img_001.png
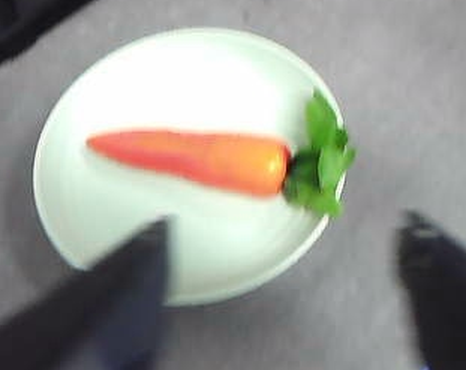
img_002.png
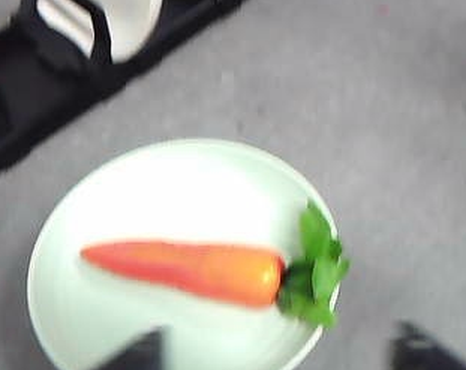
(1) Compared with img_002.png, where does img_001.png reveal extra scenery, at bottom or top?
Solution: bottom
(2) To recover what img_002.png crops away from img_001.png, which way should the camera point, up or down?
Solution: down
